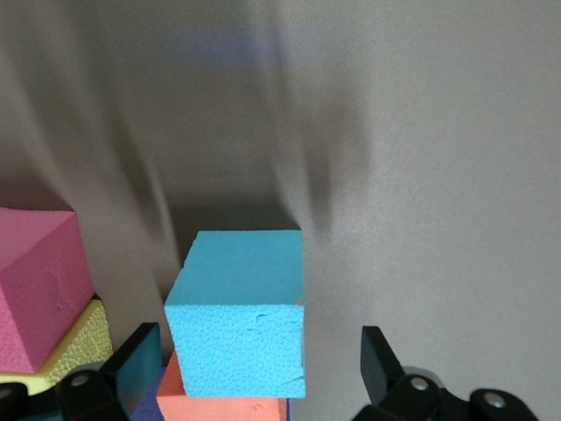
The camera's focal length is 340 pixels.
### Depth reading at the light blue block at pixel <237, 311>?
13.8 cm.

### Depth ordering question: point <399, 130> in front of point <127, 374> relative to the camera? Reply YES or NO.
NO.

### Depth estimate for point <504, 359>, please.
23.2 cm.

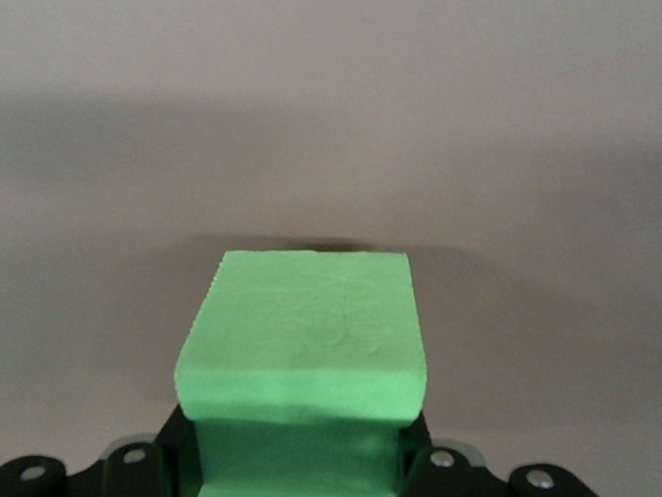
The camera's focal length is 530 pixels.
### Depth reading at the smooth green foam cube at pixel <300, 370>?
12.4 cm.

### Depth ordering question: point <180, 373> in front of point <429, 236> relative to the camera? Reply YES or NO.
YES.

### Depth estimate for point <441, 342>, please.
21.3 cm.

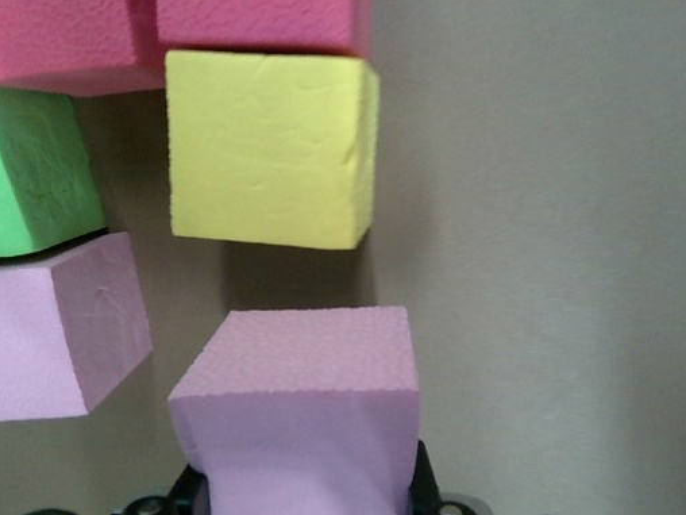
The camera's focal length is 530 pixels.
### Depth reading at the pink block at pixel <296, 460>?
12.5 cm.

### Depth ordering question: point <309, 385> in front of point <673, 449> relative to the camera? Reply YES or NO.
YES.

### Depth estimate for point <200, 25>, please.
16.1 cm.

